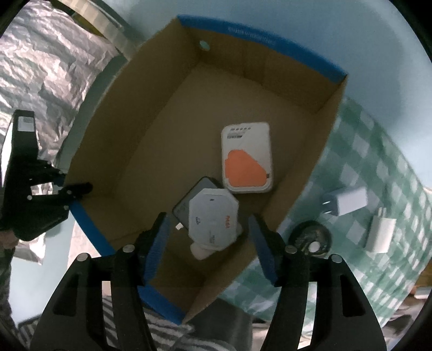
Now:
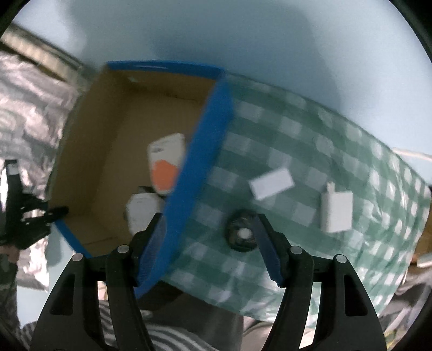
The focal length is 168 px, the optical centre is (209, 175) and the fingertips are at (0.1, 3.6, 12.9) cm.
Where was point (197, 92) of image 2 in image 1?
[293, 85]
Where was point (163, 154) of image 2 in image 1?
[242, 142]
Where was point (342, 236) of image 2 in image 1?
[376, 258]
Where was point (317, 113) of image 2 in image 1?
[380, 138]
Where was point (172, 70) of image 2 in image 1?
[283, 51]
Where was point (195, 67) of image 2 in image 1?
[316, 58]
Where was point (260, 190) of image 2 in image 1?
[343, 206]
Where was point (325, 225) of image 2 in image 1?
[371, 247]
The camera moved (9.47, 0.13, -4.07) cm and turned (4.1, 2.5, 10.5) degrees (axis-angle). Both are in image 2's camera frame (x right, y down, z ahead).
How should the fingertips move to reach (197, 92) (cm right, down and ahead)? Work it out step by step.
Match in image 1: (293, 85)
Lens distortion: too large to triangulate
Estimated depth ≈ 22.7 cm
Right of the camera ≈ -1.8 cm
Down from the camera ≈ -12.2 cm
From the fingertips = (right, down, depth) - fingertips = (-1.8, -12.2, 22.7) - (0.1, 3.6, 12.9) = (-1.9, -15.8, 9.8) cm
Between the fingers? no
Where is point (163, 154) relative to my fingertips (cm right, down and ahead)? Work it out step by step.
Match in image 1: (242, 142)
Lens distortion: small
Without the rotation = (242, 142) rotated by (-4.1, -2.5, -10.5) degrees = (229, 150)
Shift in x = 229 - 163 = 66 px
Pixels from centre = 229 - 209 = 20 px
Depth = (focal length · move right - pixels from centre · move ahead) / shift = (168 · 9.47 - 20 · (-4.07)) / 66 = (1590.96 - (-81.4)) / 66 = 1672.36 / 66 = 25.3 cm
Right of the camera ≈ -7.2 cm
Down from the camera ≈ -3.3 cm
From the fingertips = (right, down, depth) - fingertips = (-7.2, -3.3, 25.3) - (0.1, 3.6, 12.9) = (-7.3, -6.9, 12.4) cm
Between the fingers? no
